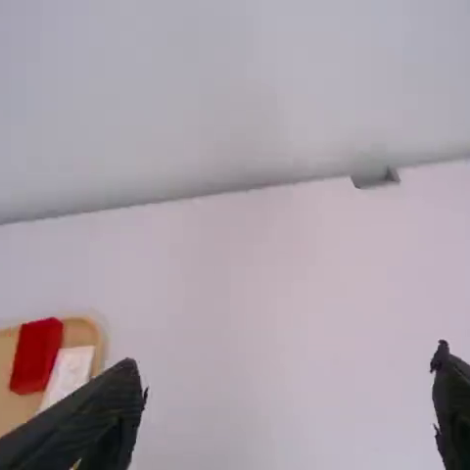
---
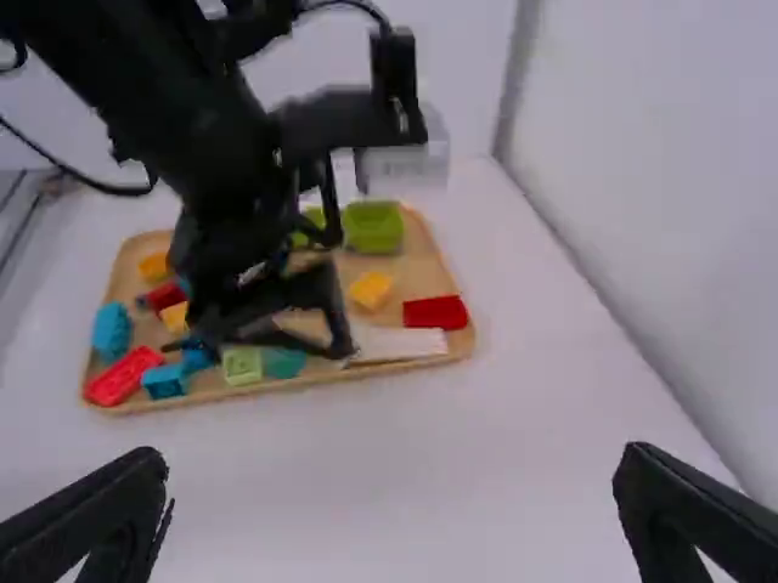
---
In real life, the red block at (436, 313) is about 7 cm long.
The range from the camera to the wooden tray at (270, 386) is 44 cm.
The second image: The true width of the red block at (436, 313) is 3 cm.
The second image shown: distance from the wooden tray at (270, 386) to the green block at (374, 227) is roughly 25 cm
